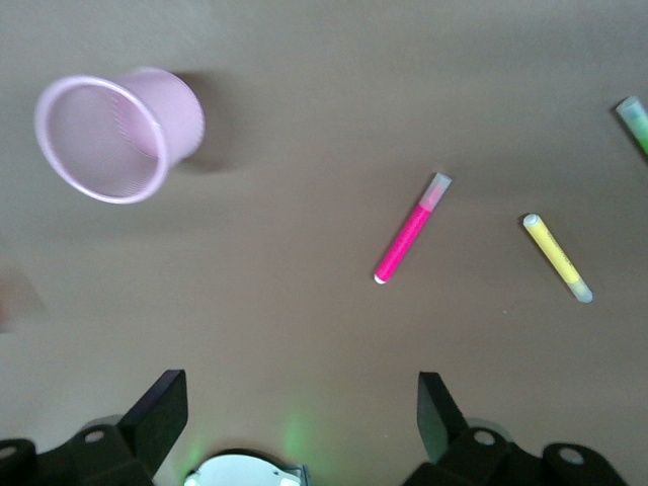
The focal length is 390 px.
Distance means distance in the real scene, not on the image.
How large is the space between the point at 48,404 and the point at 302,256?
46.4cm

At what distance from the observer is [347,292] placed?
1.471ft

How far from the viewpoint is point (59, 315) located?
0.48 meters

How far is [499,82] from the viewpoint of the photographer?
333mm

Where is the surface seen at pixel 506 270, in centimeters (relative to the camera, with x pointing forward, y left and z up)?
(42.7, -19.7, -2.6)

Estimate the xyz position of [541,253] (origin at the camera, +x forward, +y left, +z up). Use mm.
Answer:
(415, -228, -7)

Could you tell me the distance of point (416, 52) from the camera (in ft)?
1.07

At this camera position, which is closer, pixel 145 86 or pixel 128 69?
pixel 145 86

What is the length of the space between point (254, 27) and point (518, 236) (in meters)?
0.32

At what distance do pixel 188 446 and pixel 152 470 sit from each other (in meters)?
0.56

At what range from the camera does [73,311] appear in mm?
479

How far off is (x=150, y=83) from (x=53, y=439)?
2.011ft

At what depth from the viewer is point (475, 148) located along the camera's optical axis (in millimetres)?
362

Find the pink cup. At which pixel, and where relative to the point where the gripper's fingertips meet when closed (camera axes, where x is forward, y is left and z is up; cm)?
(112, 137), offset (18.4, 18.1, 16.1)

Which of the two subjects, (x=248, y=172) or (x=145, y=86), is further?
(x=248, y=172)

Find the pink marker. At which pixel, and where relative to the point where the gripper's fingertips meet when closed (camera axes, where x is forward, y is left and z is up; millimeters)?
(410, 229), offset (232, -95, 80)

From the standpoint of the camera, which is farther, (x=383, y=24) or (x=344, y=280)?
(x=344, y=280)

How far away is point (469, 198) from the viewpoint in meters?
0.39

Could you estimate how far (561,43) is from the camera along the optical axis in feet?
1.04
